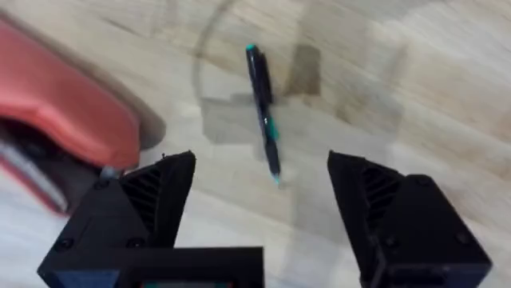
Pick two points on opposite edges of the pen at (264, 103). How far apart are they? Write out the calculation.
Real size ≈ 14.7 cm
Edge pixels: (254, 45), (278, 184)
Size in pixels = √((278 - 254)² + (184 - 45)²) = 141 px
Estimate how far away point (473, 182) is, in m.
0.31
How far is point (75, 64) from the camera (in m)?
0.28
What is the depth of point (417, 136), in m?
0.29
